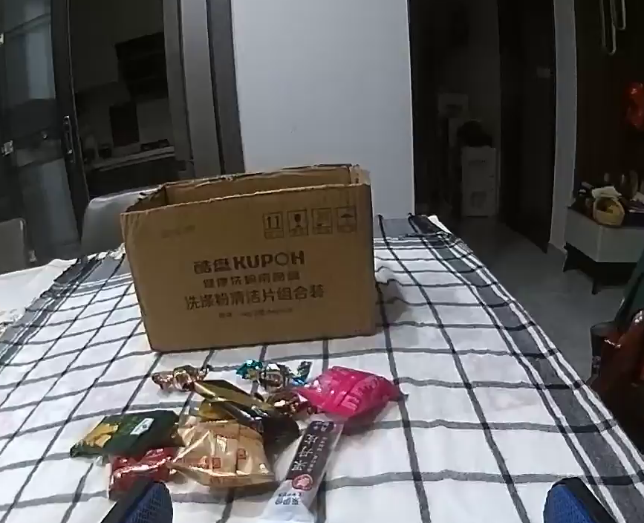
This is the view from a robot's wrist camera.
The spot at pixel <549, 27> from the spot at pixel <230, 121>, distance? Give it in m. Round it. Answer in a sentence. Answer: I'd say 2.2 metres.
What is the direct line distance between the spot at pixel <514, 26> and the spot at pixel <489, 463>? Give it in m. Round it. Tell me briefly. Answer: Looks like 3.6 metres.
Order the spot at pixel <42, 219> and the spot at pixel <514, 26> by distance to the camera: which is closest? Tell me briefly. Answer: The spot at pixel <42, 219>, it seems.
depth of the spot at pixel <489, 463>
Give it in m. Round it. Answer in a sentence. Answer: It's roughly 0.3 metres from the lens.
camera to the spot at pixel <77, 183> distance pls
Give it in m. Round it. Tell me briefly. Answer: Estimated at 1.7 metres.
